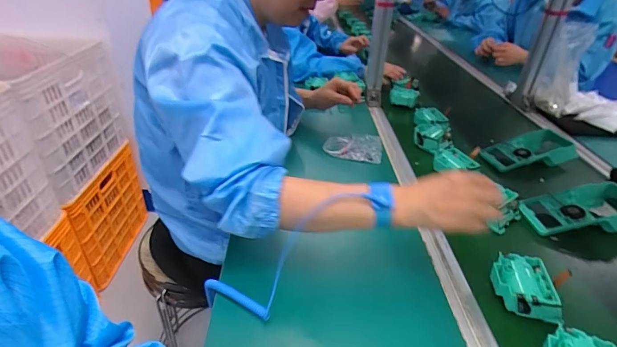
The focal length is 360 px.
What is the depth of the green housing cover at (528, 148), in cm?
79.3
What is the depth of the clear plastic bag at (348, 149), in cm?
76.4
